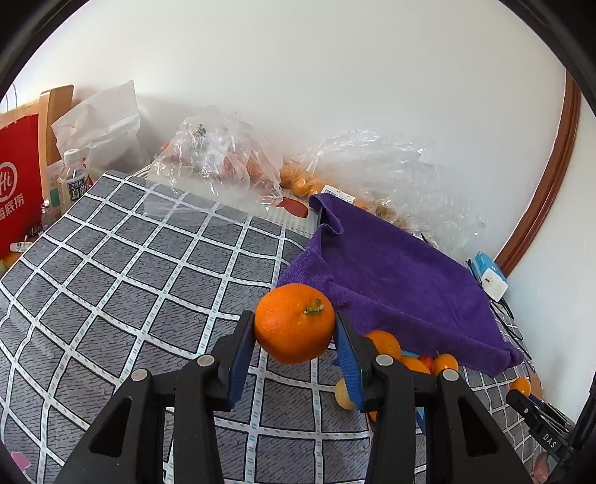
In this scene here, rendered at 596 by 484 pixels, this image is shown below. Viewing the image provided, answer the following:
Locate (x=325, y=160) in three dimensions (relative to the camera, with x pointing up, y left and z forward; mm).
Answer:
(178, -56, 386)

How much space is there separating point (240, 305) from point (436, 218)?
0.443 metres

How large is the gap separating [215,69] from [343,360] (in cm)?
52.8

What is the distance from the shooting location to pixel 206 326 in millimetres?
150

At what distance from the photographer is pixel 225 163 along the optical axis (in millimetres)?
278

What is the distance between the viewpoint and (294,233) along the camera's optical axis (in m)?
0.279

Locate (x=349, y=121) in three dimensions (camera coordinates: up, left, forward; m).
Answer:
(0.275, -0.110, 0.389)

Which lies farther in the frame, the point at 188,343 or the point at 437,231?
the point at 437,231

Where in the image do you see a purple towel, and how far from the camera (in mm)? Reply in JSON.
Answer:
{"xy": [391, 272], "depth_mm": 295}

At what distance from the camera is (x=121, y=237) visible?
17.2cm

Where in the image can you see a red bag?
(19,182)

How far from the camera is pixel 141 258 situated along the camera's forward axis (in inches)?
6.58

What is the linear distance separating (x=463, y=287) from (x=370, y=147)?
12.36 inches

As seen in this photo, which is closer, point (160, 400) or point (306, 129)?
point (160, 400)

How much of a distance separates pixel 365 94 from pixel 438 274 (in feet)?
1.222

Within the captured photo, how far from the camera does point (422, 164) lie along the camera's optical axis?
0.409m

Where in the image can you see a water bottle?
(73, 179)

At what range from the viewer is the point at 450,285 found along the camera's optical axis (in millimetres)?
345

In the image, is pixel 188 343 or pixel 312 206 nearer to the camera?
pixel 188 343

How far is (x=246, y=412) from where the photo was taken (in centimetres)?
11.3
